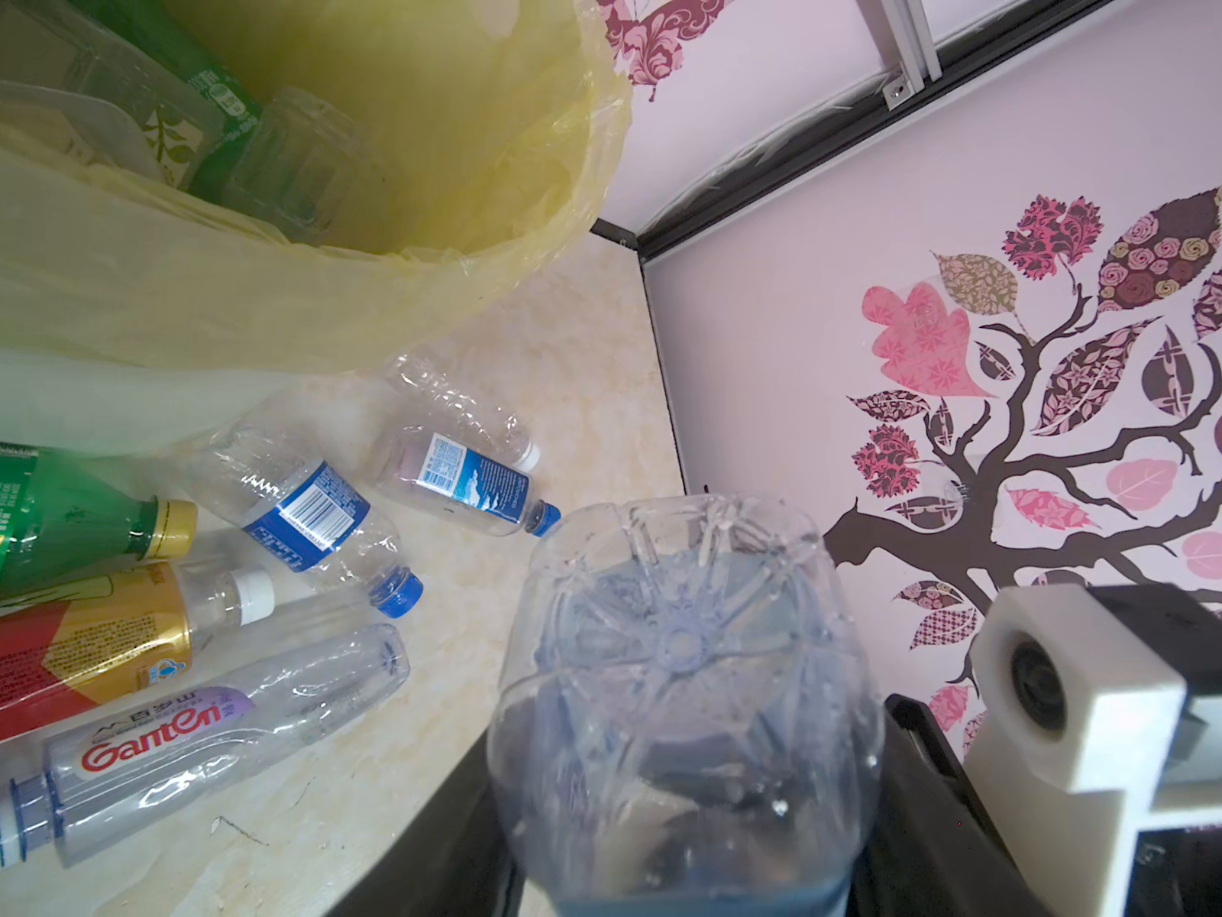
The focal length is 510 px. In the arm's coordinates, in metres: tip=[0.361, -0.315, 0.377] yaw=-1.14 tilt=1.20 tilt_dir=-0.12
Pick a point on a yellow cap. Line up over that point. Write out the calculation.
Yellow cap: at (174, 529)
Spot straight below the gripper: (186, 719)
Gap right in the picture ≈ -0.031 m
Gap up in the picture ≈ 0.085 m
Picture right, in the arm's axes = (cos(yaw), sin(yaw)) = (cos(-1.14), sin(-1.14)) = (0.418, -0.909)
Picture up, in the arm's axes = (-sin(yaw), cos(yaw)) = (0.909, 0.418)
Move = gap right * picture right + gap up * picture up = -0.031 * (0.418, -0.909) + 0.085 * (0.909, 0.418) = (0.064, 0.064) m
Target = tip + move = (0.361, -0.315) + (0.064, 0.064) = (0.425, -0.251) m
Length of the move = sqrt(0.064^2 + 0.064^2) = 0.091 m
Already lined up (within 0.02 m)? 0.091 >= 0.02, so no
